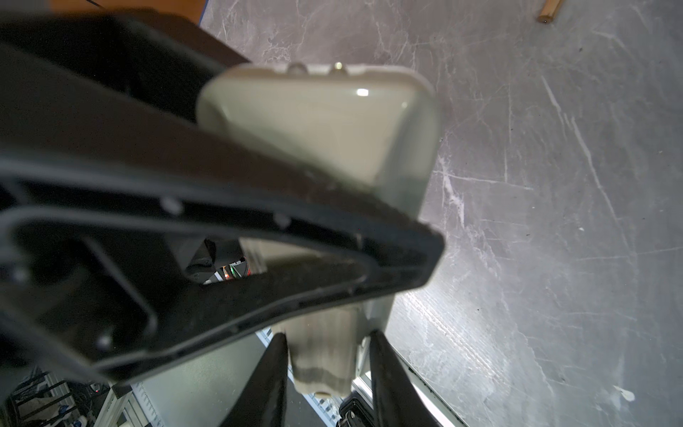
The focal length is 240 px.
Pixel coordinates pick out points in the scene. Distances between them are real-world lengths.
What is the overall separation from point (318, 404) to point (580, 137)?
0.391m

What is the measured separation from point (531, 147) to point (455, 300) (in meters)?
0.151

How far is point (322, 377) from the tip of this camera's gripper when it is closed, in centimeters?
1.4

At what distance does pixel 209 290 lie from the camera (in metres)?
0.061

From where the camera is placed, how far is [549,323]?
0.212 meters

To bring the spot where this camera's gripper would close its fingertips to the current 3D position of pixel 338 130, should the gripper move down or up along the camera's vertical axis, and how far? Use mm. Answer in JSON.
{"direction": "up", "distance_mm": 63}

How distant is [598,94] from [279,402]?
29.3 cm

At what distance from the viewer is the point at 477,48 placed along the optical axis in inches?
8.86

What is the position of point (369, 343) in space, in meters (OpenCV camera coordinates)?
(0.014, 0.050, 0.094)

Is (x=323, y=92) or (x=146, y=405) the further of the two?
(x=146, y=405)

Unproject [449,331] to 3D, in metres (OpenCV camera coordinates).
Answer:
(0.120, 0.120, 0.246)

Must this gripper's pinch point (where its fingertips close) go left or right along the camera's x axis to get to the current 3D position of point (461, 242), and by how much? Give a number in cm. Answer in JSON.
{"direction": "right", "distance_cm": 12.9}

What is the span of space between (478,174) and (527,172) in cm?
3.8

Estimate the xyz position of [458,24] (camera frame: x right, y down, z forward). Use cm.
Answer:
(12.1, -16.5, 23.0)

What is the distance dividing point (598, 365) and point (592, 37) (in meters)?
0.251

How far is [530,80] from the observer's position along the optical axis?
21.0 centimetres

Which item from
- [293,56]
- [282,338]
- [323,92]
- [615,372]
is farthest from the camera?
[293,56]

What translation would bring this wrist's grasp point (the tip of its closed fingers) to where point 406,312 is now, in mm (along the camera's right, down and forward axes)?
(81, 58, 170)

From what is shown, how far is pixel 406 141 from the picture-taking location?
4.3 centimetres

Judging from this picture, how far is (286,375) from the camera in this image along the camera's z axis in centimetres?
7.2

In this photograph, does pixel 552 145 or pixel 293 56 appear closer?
pixel 552 145

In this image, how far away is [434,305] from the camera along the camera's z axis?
252 millimetres

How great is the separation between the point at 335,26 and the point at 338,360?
32.0 centimetres

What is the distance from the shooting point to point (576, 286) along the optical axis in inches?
8.00

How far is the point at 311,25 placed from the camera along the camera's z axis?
297 mm

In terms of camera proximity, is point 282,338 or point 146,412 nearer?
point 282,338

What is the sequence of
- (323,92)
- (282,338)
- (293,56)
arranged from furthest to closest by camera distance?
(293,56), (282,338), (323,92)
